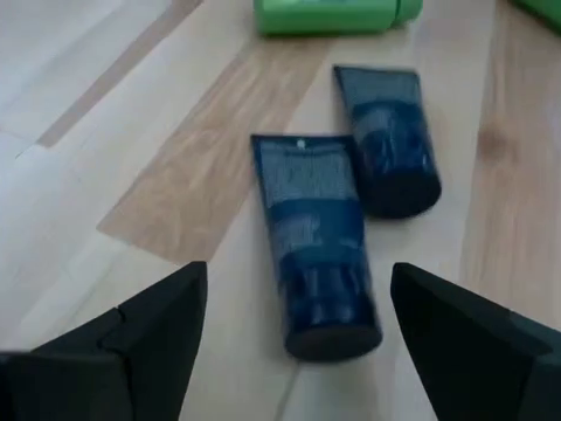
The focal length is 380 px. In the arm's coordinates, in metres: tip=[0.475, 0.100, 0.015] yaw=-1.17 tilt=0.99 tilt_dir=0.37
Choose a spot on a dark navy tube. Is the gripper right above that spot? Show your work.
Dark navy tube: pixel (304, 167)
Spot straight below the gripper: (298, 286)
Error right in the picture ≈ 0.006 m
Error up in the picture ≈ 0.055 m
Picture right, in the arm's axes = (cos(yaw), sin(yaw)) = (cos(-1.17), sin(-1.17)) = (0.390, -0.921)
Picture up, in the arm's axes = (-sin(yaw), cos(yaw)) = (0.921, 0.390)
Move = error right · picture right + error up · picture up = 0.006 · (0.390, -0.921) + 0.055 · (0.921, 0.390) = (0.053, 0.016) m
Goal = tip + move = (0.475, 0.100) + (0.053, 0.016) = (0.528, 0.116) m
Length of the move = √(0.053² + 0.016²) = 0.055 m
Lined up (within 0.02 m)? 0.055 ≥ 0.02, so no
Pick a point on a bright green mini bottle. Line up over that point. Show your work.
Bright green mini bottle: pixel (285, 16)
Spot straight below the gripper: (298, 286)
Error right in the picture ≈ 0.001 m
Error up in the picture ≈ 0.165 m
Picture right, in the arm's axes = (cos(yaw), sin(yaw)) = (cos(-1.17), sin(-1.17)) = (0.390, -0.921)
Picture up, in the arm's axes = (-sin(yaw), cos(yaw)) = (0.921, 0.390)
Move = error right · picture right + error up · picture up = 0.001 · (0.390, -0.921) + 0.165 · (0.921, 0.390) = (0.152, 0.063) m
Goal = tip + move = (0.475, 0.100) + (0.152, 0.063) = (0.627, 0.163) m
Length of the move = √(0.152² + 0.063²) = 0.165 m
Lined up before the move (within 0.02 m)? 0.165 ≥ 0.02, so no
